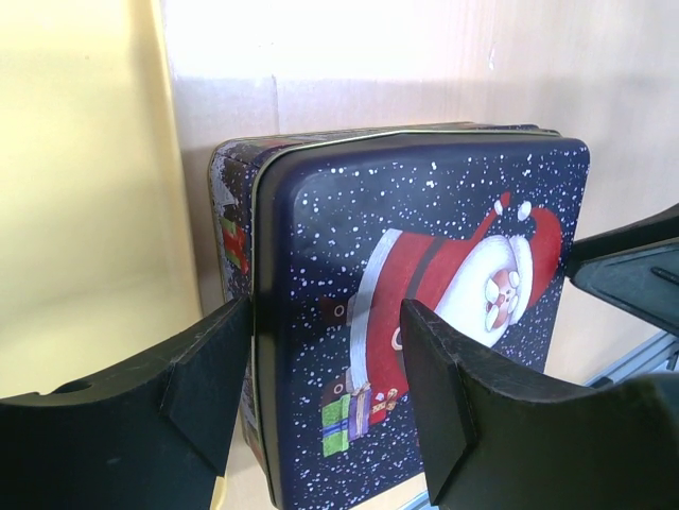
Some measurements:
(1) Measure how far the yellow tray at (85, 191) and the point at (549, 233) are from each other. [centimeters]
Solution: 20.4
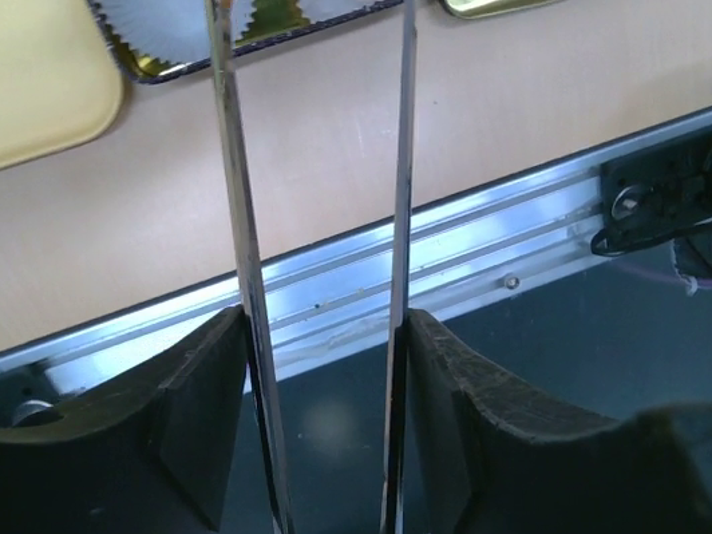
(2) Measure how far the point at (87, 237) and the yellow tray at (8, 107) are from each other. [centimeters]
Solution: 8.2
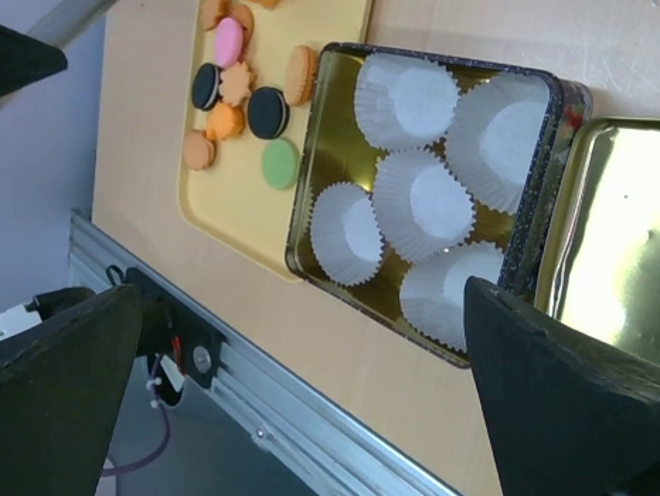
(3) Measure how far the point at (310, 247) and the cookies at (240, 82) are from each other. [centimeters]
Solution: 17.8
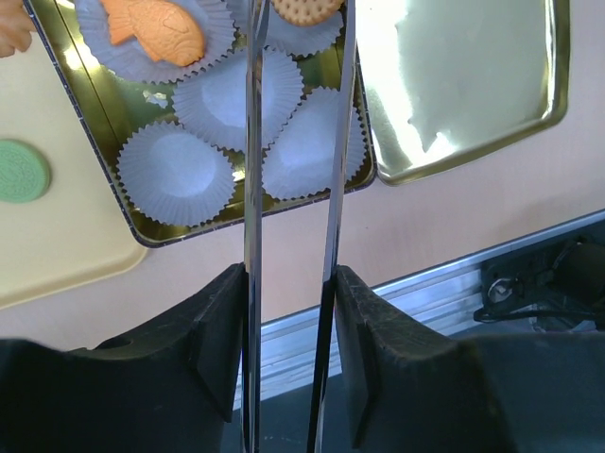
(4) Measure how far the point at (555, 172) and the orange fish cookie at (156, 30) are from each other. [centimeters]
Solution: 35.7
